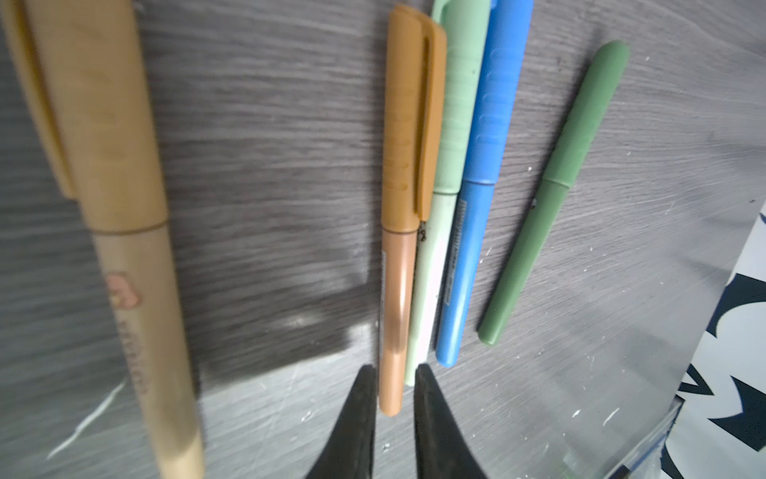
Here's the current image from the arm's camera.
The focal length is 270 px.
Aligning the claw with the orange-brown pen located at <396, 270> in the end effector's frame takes 0.2 cm right and 3.6 cm up.
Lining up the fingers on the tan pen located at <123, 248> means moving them 5.5 cm left and 5.9 cm up.
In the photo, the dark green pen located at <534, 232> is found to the right of the gripper.
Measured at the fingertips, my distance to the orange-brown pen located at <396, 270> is 3.8 cm.
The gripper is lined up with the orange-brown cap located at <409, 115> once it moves 0.6 cm right and 8.1 cm up.
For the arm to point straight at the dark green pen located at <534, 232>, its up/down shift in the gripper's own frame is 3.0 cm up.
